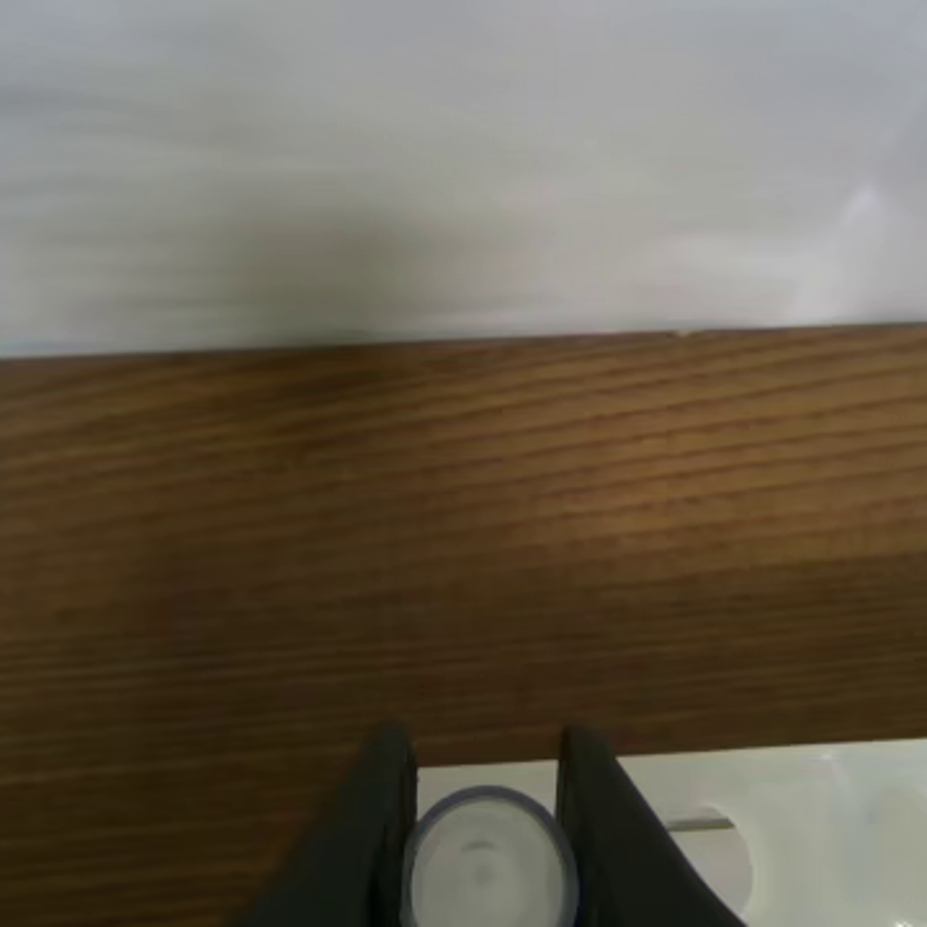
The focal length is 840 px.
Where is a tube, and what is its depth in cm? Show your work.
Position in the image: (490, 863)
Opposite edges: (405, 856), (572, 856)
Size in pixels = 572 - 405 = 167 px
True size ≈ 1.5 cm
Depth = focal length × true size / size in pixels = 840 × 1.5 / 167 = 7.5 cm
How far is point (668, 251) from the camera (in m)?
0.242
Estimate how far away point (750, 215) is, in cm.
23.2
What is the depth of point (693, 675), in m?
0.219
